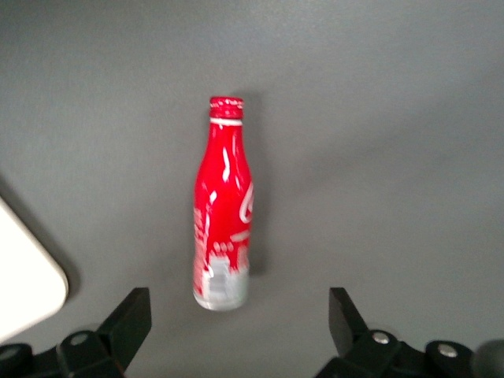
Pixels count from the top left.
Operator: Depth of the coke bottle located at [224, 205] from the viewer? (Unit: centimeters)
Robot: 23.2 centimeters.
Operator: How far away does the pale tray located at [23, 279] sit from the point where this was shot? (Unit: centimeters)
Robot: 29.3 centimeters.
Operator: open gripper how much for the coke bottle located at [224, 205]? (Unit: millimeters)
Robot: 47 millimeters.
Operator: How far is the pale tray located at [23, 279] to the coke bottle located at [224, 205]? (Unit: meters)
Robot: 0.224 meters.
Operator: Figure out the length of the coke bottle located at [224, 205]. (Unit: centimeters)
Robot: 17.7 centimeters.
